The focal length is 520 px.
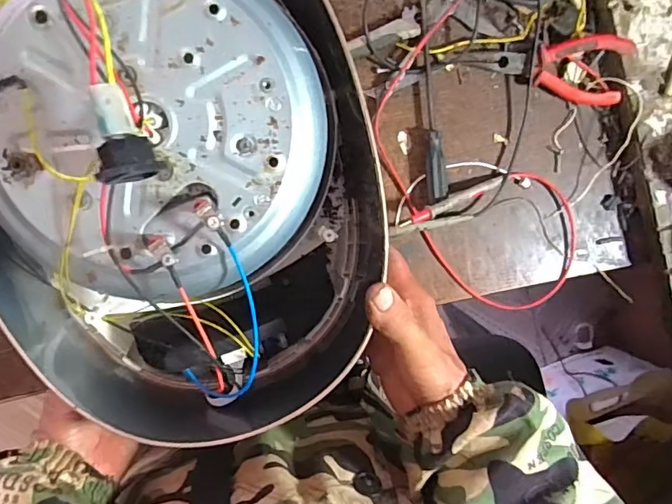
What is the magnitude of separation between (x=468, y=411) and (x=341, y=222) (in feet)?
0.586

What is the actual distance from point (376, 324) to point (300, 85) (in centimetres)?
15.5

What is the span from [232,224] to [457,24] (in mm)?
316

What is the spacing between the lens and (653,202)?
1.589ft

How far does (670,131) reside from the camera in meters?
0.476

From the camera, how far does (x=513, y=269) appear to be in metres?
0.507

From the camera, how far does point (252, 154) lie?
1.013ft

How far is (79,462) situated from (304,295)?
0.662ft

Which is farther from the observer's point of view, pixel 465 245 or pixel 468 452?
pixel 465 245

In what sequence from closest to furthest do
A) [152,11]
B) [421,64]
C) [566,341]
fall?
[152,11] < [421,64] < [566,341]

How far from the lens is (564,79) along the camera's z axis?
495mm

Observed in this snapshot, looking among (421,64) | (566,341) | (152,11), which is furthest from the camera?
(566,341)

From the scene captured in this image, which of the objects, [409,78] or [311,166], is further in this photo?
[409,78]

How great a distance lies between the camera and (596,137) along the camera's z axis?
1.651 ft

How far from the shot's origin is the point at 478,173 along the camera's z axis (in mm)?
497

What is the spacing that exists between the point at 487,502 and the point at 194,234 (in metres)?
0.255

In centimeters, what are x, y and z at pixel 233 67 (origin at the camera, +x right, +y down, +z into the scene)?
(-6.0, -10.7, 29.9)

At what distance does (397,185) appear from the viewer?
19.36 inches

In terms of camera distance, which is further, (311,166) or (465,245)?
(465,245)

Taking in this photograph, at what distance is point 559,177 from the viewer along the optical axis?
0.506 metres

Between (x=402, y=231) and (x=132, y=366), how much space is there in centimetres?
26.1

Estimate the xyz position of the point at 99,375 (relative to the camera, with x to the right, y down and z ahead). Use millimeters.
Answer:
(-186, 97, 405)

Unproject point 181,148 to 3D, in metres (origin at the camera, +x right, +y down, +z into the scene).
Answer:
(-0.090, -0.061, 0.300)
